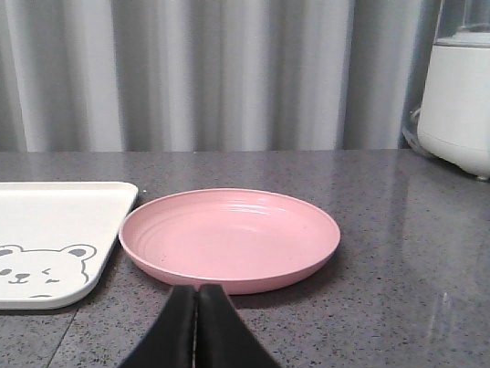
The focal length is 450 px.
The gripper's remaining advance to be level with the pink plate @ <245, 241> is 0.29 m.
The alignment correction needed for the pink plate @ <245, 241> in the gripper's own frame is 0.05 m right and 0.11 m down.
